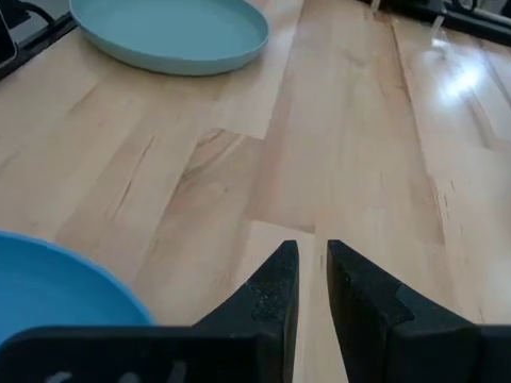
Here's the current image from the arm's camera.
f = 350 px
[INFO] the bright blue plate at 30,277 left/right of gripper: left
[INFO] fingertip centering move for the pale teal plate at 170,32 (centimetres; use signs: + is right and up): -12.4, +8.6
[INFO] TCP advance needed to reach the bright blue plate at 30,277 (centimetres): 2.8
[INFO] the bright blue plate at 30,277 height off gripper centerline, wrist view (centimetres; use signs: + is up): -2.8
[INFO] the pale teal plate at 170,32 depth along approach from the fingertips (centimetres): 28.2
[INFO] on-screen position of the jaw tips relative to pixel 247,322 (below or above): above
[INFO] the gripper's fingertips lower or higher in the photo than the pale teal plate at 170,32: lower
